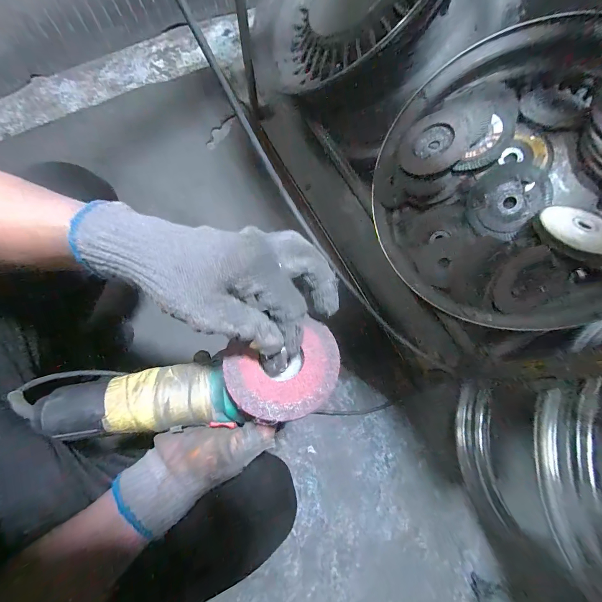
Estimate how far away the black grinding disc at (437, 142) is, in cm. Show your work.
Edges: (400, 144), (468, 144)
Real size ~ 9.4 cm
Apparent size = 468 - 400 = 68 px
Focal length ~ 310 px
Distance = focal length * real size / apparent size = 310 * 9.4 / 68 = 42.9 cm
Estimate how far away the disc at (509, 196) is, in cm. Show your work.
Edges: (475, 232), (544, 170)
Real size ~ 12.1 cm
Apparent size = sqrt((544 - 475)**2 + (232 - 170)**2) = 93 px
Distance = focal length * real size / apparent size = 310 * 12.1 / 93 = 40.3 cm
